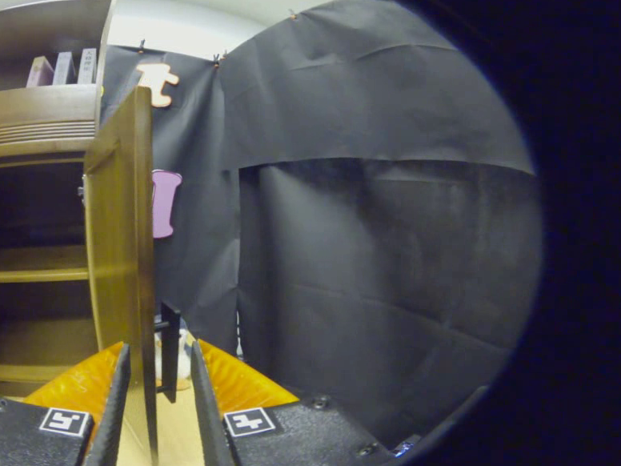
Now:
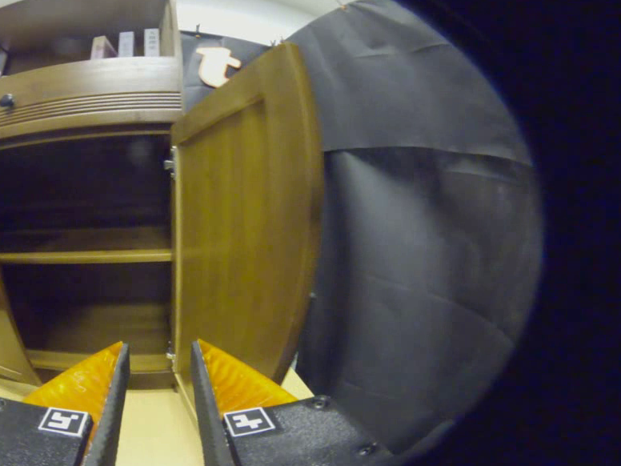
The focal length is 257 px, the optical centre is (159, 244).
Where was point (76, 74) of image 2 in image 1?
[6, 103]
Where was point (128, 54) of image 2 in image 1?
[62, 77]
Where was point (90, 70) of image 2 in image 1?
[22, 93]
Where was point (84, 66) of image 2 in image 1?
[17, 89]
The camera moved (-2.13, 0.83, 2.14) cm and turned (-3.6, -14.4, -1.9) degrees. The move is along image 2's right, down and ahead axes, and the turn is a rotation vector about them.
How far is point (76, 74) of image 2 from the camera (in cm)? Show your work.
Same point in image 1: (6, 103)
Lens distortion: too large to triangulate
Estimated depth ~ 29.7 cm
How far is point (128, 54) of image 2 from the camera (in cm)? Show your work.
Same point in image 1: (62, 77)
Lens distortion: too large to triangulate
Estimated depth ~ 30.7 cm
